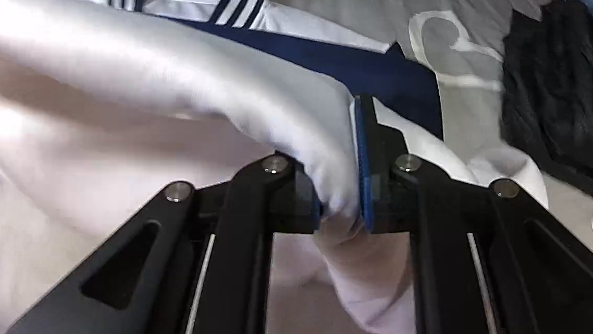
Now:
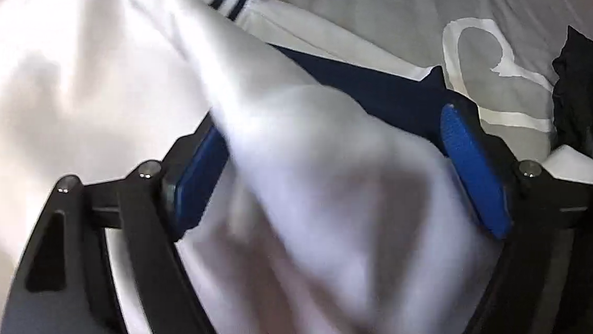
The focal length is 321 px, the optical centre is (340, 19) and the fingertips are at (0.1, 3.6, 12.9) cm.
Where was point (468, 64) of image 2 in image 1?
[429, 43]
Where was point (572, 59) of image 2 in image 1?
[514, 33]
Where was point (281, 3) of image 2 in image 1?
[286, 7]
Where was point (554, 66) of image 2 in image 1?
[504, 41]
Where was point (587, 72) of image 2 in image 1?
[523, 38]
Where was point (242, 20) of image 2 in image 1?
[258, 21]
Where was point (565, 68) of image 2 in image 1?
[508, 40]
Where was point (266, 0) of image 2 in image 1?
[275, 5]
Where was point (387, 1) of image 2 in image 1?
[364, 1]
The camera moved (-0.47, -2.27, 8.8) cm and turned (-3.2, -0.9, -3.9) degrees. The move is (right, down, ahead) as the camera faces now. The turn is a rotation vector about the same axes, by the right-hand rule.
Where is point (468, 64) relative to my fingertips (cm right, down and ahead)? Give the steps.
Match in image 1: (429, 43)
Lens distortion: too large to triangulate
Estimated depth ≈ 24.0 cm
Right of the camera ≈ 10.2 cm
Down from the camera ≈ 3.7 cm
Offset = (right, down, depth) - fingertips = (10.2, 3.7, 24.0) - (0.1, 3.6, 12.9) = (10.1, 0.1, 11.1) cm
Between the fingers? no
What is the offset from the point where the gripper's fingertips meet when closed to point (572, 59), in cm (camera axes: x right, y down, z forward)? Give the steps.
Match in image 1: (514, 33)
Lens distortion: too large to triangulate
Estimated depth ≈ 21.6 cm
Right of the camera ≈ 19.6 cm
Down from the camera ≈ 3.4 cm
Offset = (right, down, depth) - fingertips = (19.6, 3.4, 21.6) - (0.1, 3.6, 12.9) = (19.5, -0.2, 8.7) cm
Between the fingers? no
